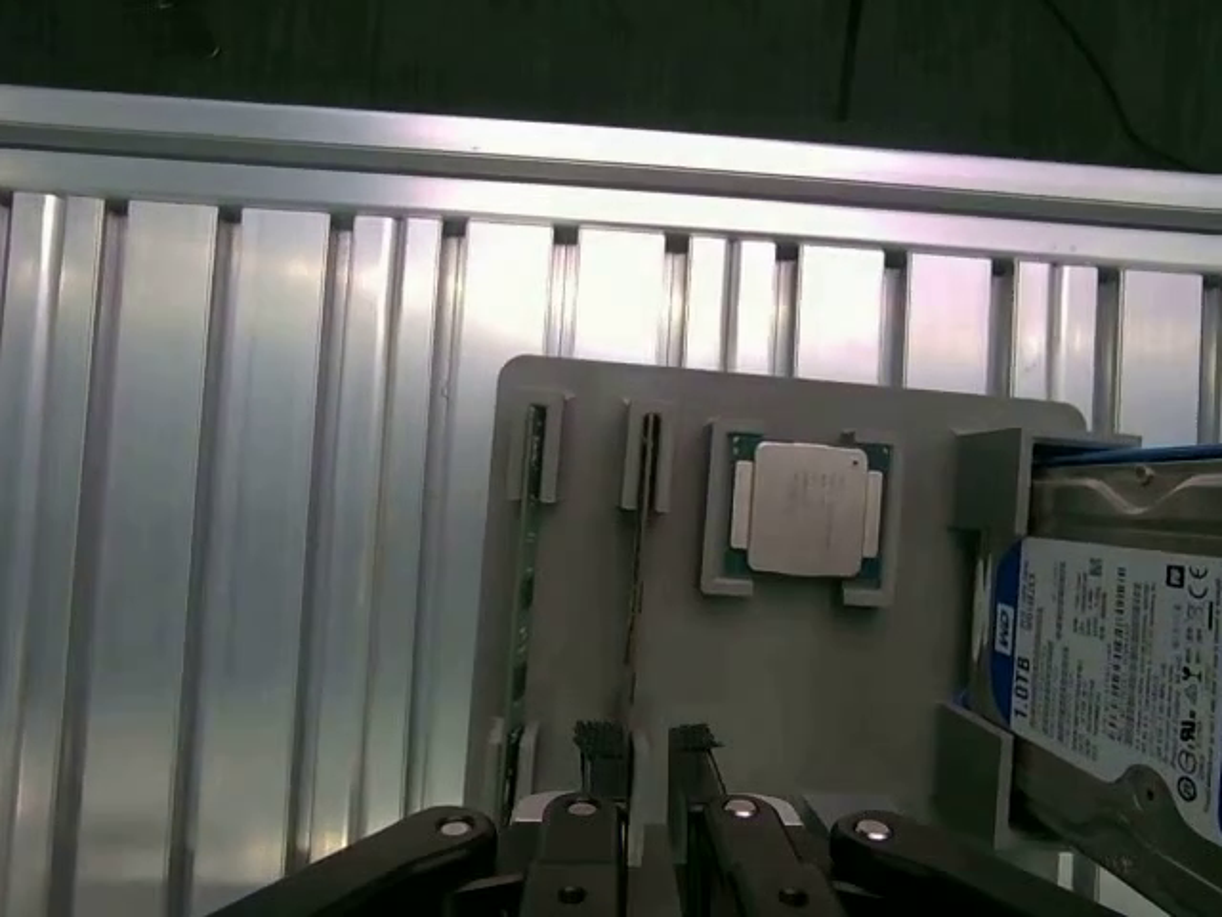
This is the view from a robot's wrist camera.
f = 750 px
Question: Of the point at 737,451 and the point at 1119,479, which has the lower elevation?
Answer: The one that's lower is the point at 737,451.

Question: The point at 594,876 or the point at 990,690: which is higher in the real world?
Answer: Of the point at 594,876 and the point at 990,690, the point at 594,876 is higher.

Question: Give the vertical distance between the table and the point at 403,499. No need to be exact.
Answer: Measured up from the table, the point at 403,499 is at 0.00 m.

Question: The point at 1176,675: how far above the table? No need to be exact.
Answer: Relative to the table, the height of the point at 1176,675 is 0.10 m.

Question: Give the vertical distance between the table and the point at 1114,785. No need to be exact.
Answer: Measured up from the table, the point at 1114,785 is at 0.08 m.

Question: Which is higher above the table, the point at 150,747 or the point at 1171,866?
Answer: Of the point at 150,747 and the point at 1171,866, the point at 1171,866 is higher.

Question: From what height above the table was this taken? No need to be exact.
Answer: The camera is 0.26 m above the table.

